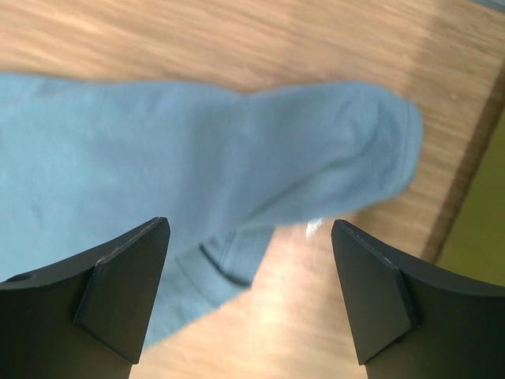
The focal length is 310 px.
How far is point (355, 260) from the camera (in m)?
0.12
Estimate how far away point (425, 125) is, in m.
0.23
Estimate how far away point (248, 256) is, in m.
0.24
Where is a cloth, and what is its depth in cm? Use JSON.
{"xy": [100, 158], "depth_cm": 22.4}
